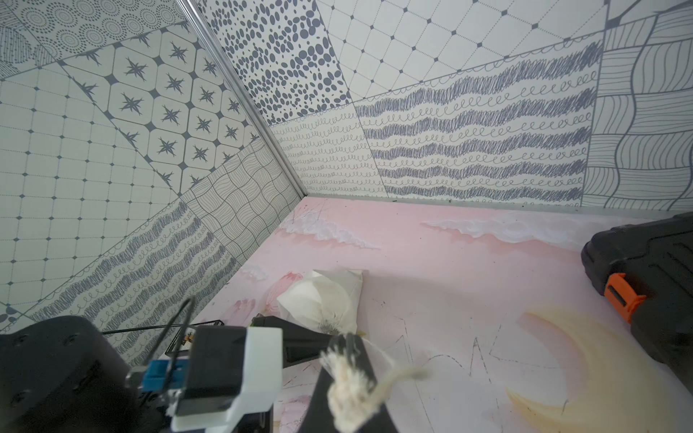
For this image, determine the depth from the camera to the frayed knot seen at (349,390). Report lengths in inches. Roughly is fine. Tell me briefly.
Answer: Approximately 3 inches.
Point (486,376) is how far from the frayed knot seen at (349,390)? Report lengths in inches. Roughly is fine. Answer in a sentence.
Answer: It comes to 14 inches.
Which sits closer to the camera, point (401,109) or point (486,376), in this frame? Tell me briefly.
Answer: Point (486,376).
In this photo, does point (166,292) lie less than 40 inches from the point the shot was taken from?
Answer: Yes.
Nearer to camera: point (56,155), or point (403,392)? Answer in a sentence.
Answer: Point (403,392) sits closer.
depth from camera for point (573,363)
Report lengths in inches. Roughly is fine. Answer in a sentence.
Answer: The camera is 12 inches from point (573,363).
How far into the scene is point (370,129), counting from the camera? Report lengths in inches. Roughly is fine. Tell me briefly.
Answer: Looks like 24 inches.
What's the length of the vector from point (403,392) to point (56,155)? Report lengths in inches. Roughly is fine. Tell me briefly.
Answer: roughly 31 inches
